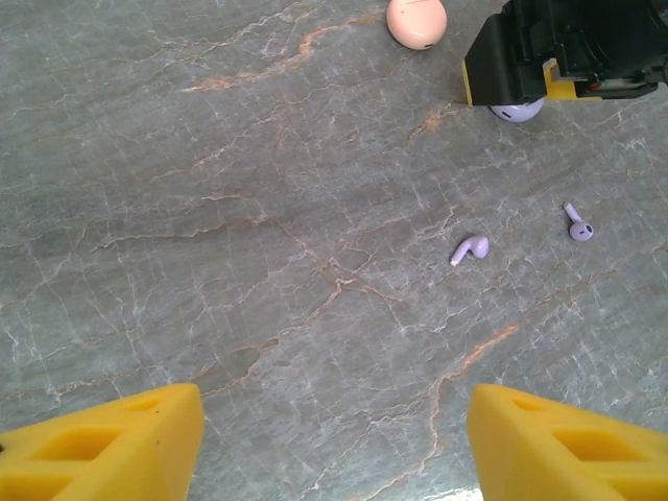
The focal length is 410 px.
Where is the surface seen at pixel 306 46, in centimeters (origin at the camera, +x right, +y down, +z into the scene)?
(-1.7, -15.6, 31.1)

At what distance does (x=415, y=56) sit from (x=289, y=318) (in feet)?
0.77

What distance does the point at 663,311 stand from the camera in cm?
33.5

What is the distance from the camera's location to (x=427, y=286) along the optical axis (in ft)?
0.94

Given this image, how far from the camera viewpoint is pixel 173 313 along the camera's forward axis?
0.24 m

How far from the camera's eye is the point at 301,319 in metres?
0.26

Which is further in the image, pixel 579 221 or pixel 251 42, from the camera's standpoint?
pixel 579 221

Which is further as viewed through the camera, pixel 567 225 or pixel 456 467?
pixel 567 225

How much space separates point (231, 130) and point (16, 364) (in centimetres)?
18.5

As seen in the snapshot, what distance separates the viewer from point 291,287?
0.867ft

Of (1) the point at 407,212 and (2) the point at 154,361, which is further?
(1) the point at 407,212

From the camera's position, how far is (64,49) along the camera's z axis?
0.26 meters

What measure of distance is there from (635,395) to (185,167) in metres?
0.37

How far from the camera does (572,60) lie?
0.24 m

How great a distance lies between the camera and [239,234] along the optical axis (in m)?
0.26

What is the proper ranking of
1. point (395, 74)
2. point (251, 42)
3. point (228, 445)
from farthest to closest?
1. point (395, 74)
2. point (251, 42)
3. point (228, 445)

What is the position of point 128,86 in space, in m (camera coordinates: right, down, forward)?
(-0.132, -0.109, 0.269)

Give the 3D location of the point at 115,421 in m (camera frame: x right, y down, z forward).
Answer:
(-0.037, 0.029, 0.070)

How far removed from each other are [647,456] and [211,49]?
0.32 m

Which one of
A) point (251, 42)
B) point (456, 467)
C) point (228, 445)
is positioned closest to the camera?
point (228, 445)

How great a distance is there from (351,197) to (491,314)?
13.1cm

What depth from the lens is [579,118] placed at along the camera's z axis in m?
0.36

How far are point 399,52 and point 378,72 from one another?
29 mm
